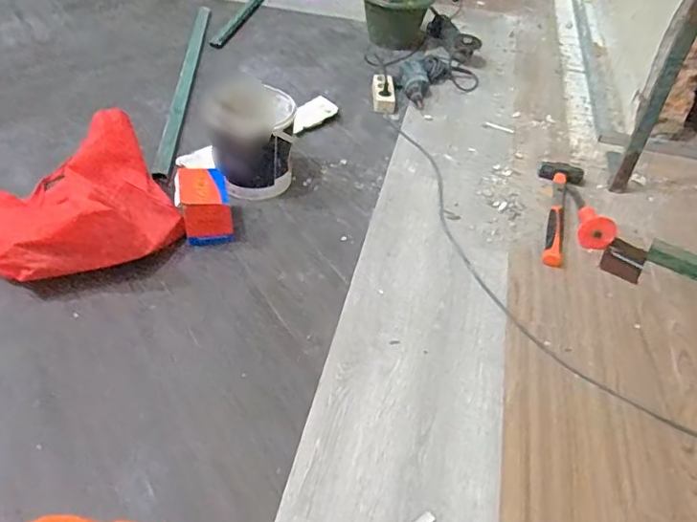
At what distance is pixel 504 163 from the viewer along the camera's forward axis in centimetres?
140.8

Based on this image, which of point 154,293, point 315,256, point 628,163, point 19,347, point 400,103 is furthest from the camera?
point 400,103

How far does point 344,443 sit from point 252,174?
2.042 feet

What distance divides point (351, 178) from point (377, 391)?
58.4 cm

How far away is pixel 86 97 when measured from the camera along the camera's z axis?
1528mm

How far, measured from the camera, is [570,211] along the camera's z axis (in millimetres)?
1255

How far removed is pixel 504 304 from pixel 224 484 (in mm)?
598

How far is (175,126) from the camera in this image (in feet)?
4.607

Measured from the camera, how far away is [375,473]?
2.679 ft

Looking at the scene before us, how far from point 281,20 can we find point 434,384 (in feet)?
4.716

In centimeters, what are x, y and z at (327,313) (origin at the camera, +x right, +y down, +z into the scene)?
(-3.8, 9.7, 102.8)

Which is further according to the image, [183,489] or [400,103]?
[400,103]

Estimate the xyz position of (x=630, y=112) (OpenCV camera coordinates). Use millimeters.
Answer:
(797, -421, 1566)

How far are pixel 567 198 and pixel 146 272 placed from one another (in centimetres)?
94.3

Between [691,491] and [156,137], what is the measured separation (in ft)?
4.185

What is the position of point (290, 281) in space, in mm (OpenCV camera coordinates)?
(-113, 40, 1082)

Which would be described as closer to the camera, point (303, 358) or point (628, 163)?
point (303, 358)

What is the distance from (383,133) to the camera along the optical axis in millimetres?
1461

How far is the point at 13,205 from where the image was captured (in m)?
1.103

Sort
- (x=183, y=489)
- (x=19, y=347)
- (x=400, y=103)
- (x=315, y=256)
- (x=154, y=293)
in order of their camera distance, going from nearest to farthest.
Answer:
(x=183, y=489) → (x=19, y=347) → (x=154, y=293) → (x=315, y=256) → (x=400, y=103)

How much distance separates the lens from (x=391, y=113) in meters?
1.530

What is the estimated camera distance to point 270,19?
1880mm

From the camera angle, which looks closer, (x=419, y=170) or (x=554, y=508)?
(x=554, y=508)
